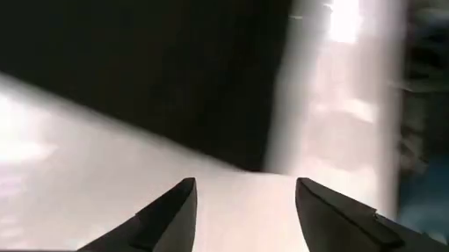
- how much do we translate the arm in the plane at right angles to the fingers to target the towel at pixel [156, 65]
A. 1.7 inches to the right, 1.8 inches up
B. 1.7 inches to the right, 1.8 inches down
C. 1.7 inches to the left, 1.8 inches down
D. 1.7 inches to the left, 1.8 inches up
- D
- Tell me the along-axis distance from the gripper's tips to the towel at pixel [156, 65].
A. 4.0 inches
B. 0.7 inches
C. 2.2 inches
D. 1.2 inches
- C
